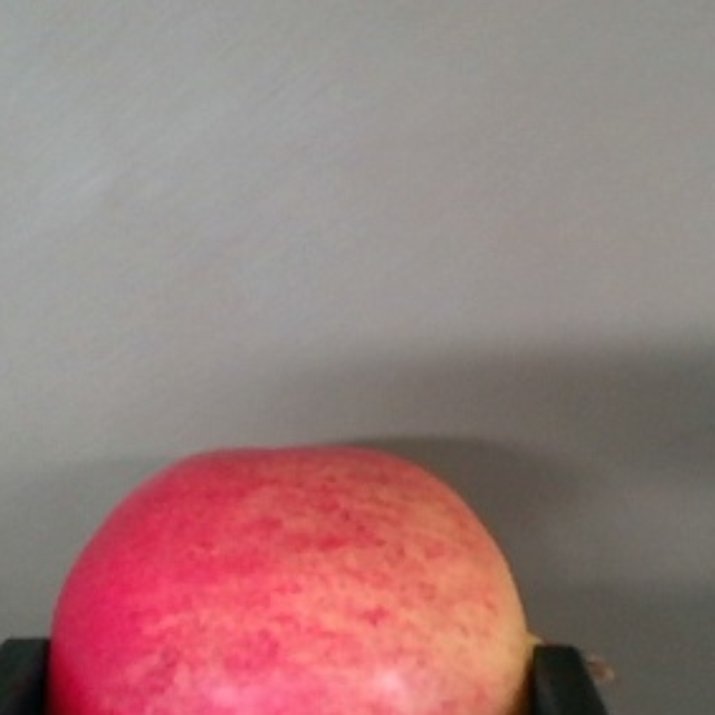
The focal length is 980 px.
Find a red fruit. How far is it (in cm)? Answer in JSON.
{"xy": [286, 675], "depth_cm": 12.3}
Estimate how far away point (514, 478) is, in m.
0.206
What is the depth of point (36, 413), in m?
0.213
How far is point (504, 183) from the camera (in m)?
0.203
